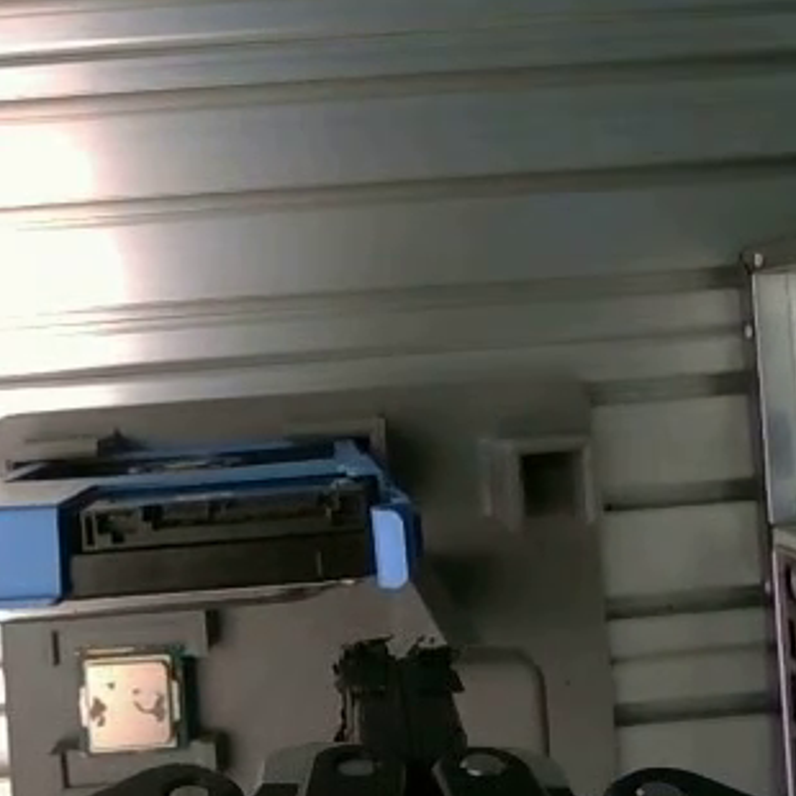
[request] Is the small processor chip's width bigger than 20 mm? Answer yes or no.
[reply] Yes
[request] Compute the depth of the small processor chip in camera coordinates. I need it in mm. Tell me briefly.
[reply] Roughly 348 mm from the viewpoint.
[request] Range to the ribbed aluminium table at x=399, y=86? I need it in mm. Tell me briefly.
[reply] Maybe 374 mm.
